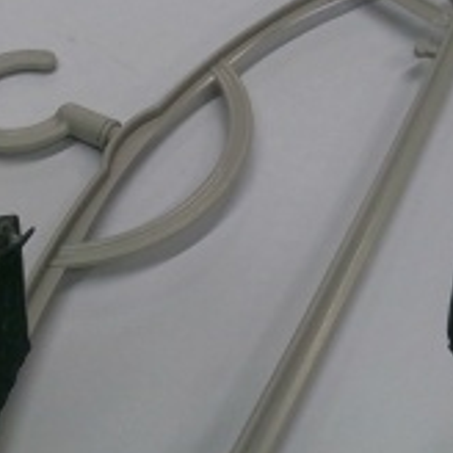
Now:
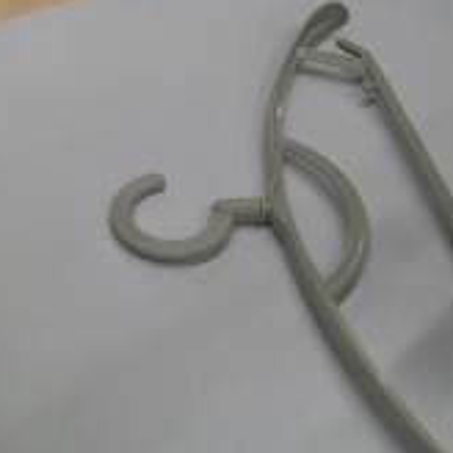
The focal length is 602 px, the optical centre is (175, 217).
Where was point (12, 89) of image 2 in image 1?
[65, 20]
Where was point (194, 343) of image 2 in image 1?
[321, 403]
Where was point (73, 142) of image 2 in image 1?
[144, 92]
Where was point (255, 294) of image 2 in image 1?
[404, 324]
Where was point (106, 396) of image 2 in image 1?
out of view
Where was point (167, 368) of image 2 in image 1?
[283, 442]
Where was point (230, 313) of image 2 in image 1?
[370, 354]
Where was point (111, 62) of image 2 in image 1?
out of view
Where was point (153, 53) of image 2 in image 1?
out of view
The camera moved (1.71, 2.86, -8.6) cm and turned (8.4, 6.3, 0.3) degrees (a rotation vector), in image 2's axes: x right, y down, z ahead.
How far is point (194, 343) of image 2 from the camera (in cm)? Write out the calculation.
Match in image 1: (321, 403)
Lens distortion: small
With the camera's turn undone = (321, 403) rotated by (-8.4, -6.3, -0.3) degrees = (260, 499)
Disparity in y = 499 - 343 = 156 px
Pixels from centre = 499 - 217 = 282 px
Depth = (focal length * move down - pixels from centre * move ahead) / disparity = (602 * 2.86 - 282 * (-8.6)) / 156 = (1721.72 - (-2425.2)) / 156 = 4146.92 / 156 = 26.6 cm
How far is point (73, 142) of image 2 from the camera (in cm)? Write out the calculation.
Match in image 1: (144, 92)
Lens distortion: small
With the camera's turn undone = (144, 92) rotated by (-8.4, -6.3, -0.3) degrees = (78, 181)
Disparity in y = 181 - 142 = 39 px
Pixels from centre = 181 - 217 = -36 px
Depth = (focal length * move down - pixels from centre * move ahead) / disparity = (602 * 2.86 - (-36) * (-8.6)) / 39 = (1721.72 - 309.6) / 39 = 1412.12 / 39 = 36.2 cm
